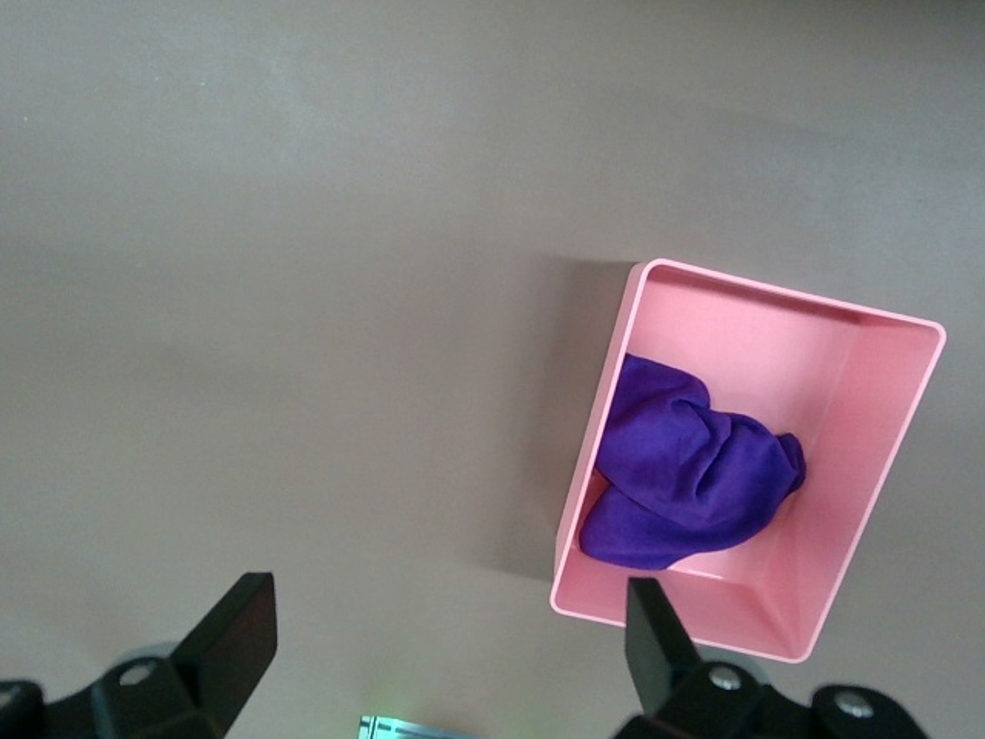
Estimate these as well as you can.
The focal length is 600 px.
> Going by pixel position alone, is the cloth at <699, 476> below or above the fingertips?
above
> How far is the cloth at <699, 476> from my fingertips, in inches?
18 in
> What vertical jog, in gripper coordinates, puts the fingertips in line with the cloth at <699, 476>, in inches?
3 in down
